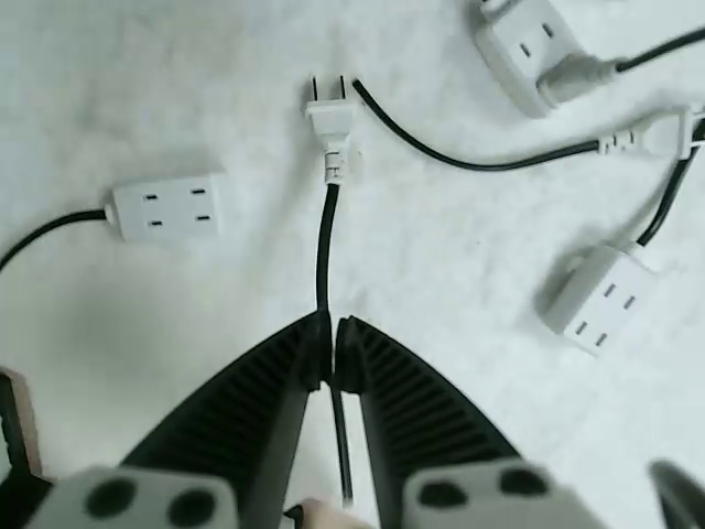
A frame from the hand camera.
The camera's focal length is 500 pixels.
Please compute the straight-line distance between point (445, 31) and the lone socket @ (166, 207). Roughly 0.148 meters.
the lone socket @ (166, 207) vs point (507, 501), which is further away The lone socket @ (166, 207) is further away.
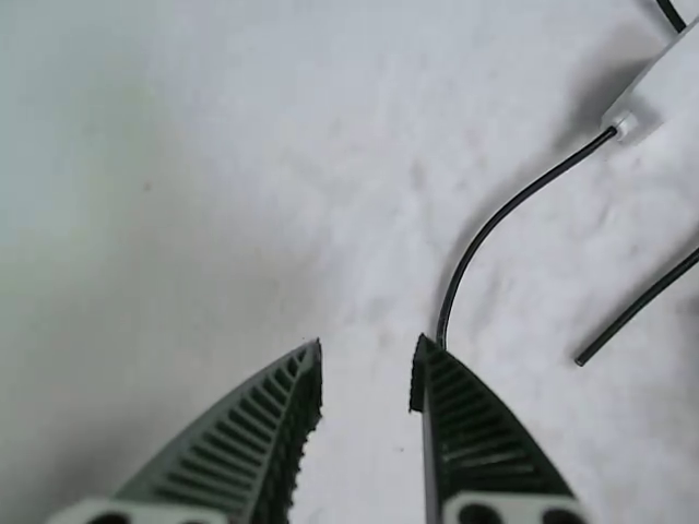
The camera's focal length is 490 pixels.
Please compute the straight-line distance between point (549, 391) and point (48, 117). Roughly 0.229 meters.
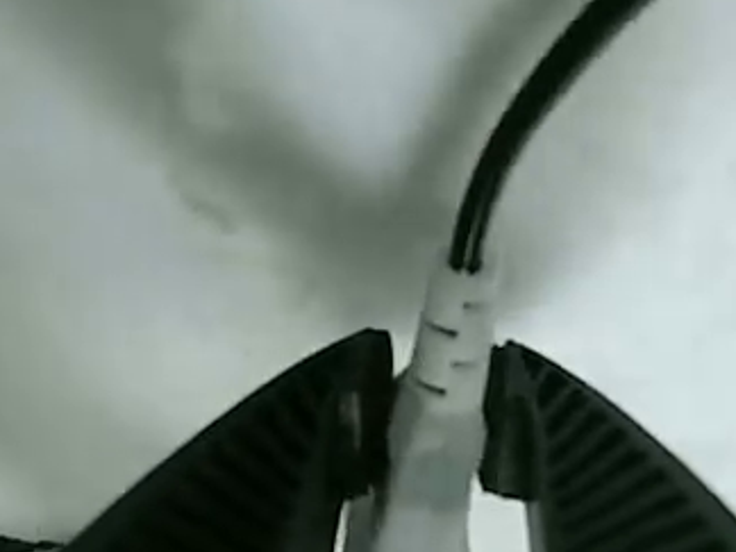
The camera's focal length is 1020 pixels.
Please compute the straight-line distance between point (121, 96) and the white plug @ (419, 478). Roughly 0.055 meters.
